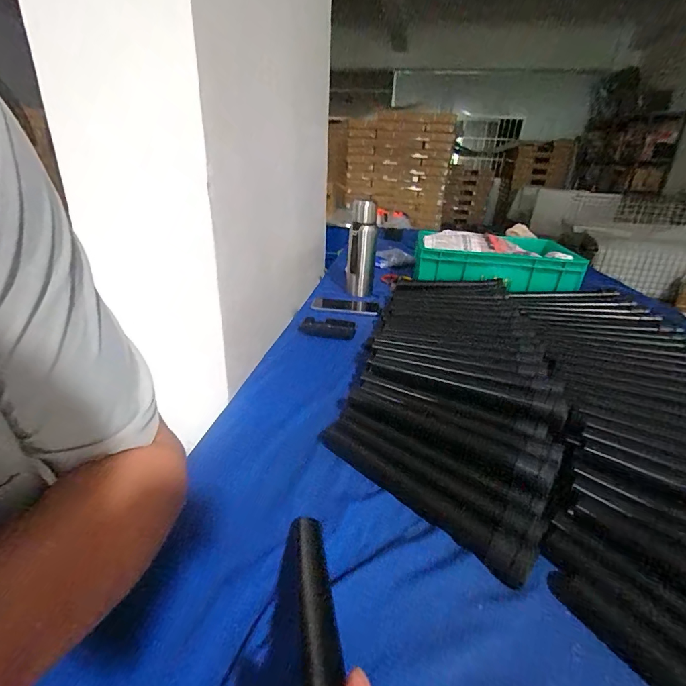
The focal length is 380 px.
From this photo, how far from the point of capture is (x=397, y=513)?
37.8 cm

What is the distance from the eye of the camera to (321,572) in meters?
0.280

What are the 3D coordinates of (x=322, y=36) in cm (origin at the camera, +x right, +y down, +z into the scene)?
(-7.9, -117.7, 144.4)

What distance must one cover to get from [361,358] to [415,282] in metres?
0.330

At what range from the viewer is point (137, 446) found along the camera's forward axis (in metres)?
0.252

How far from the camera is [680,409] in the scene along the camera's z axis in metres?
0.449

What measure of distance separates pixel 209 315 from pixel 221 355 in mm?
125

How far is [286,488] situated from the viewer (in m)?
0.400

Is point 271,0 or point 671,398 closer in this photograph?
point 671,398

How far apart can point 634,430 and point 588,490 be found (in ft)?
0.358

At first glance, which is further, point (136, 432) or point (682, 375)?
point (682, 375)

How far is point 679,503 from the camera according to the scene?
34.1cm

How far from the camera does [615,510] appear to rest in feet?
1.147

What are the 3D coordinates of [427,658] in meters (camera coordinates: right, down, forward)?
(0.060, 0.222, 0.265)

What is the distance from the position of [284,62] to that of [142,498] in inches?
61.93

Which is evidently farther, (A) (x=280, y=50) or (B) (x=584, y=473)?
(A) (x=280, y=50)

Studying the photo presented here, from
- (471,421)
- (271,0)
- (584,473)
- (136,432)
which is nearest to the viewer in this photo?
(136,432)

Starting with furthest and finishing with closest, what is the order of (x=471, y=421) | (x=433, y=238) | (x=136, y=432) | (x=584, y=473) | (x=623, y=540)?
1. (x=433, y=238)
2. (x=471, y=421)
3. (x=584, y=473)
4. (x=623, y=540)
5. (x=136, y=432)

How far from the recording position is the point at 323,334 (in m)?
0.762

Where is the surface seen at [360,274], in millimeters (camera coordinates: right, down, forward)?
(45, -178, 980)

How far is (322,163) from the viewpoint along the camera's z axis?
1.687 m

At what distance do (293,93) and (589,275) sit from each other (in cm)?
124.3

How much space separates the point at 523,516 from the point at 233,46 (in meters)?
1.597
